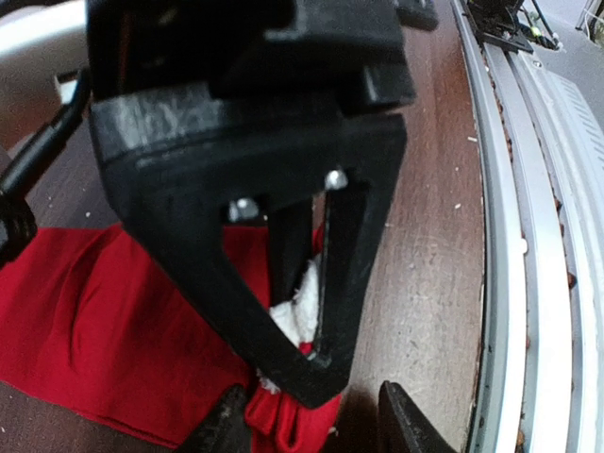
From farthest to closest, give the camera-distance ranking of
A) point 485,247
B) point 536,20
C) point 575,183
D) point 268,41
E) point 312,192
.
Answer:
point 536,20, point 575,183, point 485,247, point 312,192, point 268,41

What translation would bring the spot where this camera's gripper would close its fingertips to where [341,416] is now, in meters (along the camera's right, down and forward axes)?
(0.010, 0.012, 0.006)

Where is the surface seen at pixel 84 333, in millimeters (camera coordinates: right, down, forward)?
(-92, 40, 102)

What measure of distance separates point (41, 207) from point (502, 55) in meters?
0.405

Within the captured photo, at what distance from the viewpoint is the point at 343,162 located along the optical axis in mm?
62

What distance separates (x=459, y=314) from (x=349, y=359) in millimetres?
60

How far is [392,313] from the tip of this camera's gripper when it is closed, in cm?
4.6

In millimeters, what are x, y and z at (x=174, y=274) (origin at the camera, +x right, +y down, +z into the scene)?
(-23, 6, 49)

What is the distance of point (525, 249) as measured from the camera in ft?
0.443

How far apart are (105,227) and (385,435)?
153 mm

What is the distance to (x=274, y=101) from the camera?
0.049m

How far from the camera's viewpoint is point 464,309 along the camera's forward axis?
120 millimetres

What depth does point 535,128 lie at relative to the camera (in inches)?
7.35

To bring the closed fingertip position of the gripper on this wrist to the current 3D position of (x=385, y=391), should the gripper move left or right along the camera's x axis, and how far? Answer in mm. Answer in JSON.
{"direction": "right", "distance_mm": 21}

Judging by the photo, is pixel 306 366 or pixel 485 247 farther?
pixel 485 247

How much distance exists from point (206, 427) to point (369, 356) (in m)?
0.066

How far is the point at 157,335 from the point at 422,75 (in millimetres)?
235

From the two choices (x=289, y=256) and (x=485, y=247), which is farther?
(x=485, y=247)

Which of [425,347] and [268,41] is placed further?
[425,347]

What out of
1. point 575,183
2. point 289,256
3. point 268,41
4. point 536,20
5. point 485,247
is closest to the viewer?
point 268,41

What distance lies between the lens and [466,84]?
0.208 meters

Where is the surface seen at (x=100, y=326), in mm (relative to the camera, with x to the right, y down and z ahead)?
(-84, 36, 105)

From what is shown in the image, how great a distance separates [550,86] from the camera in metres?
0.219

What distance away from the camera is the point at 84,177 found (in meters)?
0.155

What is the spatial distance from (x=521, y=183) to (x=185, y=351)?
0.631 ft

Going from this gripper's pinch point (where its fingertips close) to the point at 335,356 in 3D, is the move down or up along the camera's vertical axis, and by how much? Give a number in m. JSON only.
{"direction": "up", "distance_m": 0.020}

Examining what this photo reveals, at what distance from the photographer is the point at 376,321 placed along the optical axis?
0.388 feet
